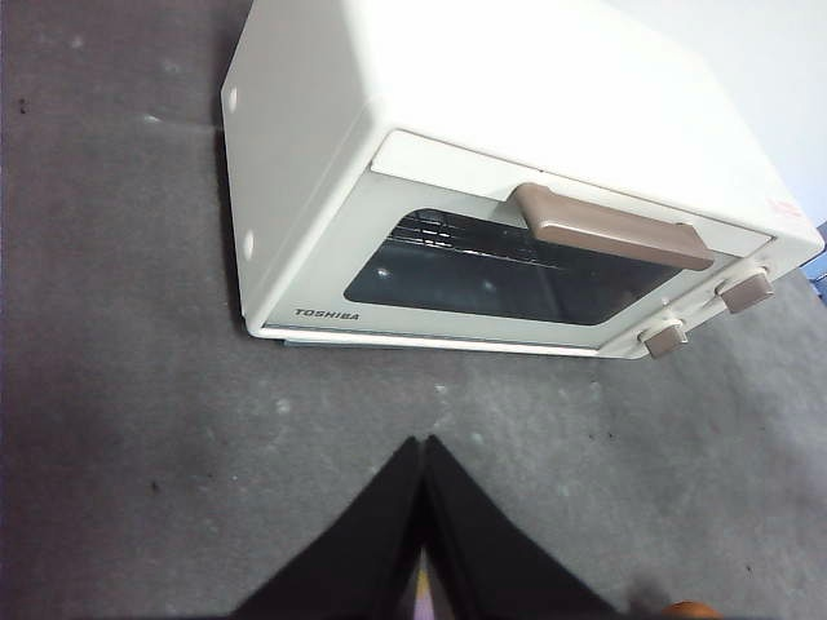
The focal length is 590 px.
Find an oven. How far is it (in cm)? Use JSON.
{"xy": [518, 167], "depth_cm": 26.4}
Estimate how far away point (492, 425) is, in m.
0.443
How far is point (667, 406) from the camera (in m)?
0.570
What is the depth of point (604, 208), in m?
0.297
